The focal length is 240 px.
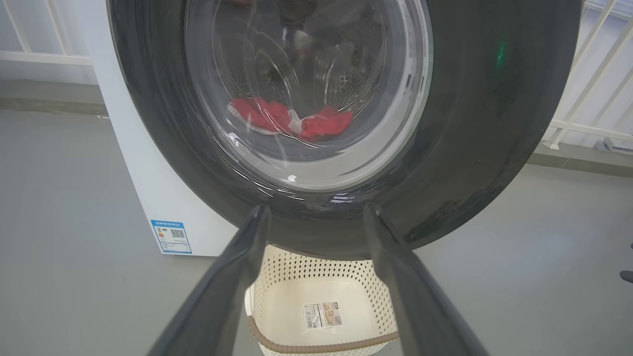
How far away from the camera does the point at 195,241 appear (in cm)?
54.5

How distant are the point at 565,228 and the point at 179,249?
124.5 centimetres

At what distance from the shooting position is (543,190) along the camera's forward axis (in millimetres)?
1010

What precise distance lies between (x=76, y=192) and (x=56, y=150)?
262mm

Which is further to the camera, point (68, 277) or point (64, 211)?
point (64, 211)

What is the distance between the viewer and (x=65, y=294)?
1.551 feet

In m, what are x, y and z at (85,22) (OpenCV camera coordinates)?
(-0.297, -0.194, 0.293)

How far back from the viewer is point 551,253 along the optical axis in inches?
28.62

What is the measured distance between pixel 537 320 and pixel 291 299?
587mm

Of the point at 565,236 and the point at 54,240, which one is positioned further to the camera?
the point at 565,236

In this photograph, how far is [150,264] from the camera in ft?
1.84

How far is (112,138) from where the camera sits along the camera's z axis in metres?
0.88

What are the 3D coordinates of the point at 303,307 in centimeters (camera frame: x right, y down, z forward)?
(-2.5, 29.2, 51.6)

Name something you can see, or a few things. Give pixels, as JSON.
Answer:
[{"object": "glass", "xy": [296, 120]}, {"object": "door", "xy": [469, 123]}]

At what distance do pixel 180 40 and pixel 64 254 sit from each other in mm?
603

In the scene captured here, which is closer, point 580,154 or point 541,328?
point 541,328

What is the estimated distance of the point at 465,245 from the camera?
0.72 meters

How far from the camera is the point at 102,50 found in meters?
0.31
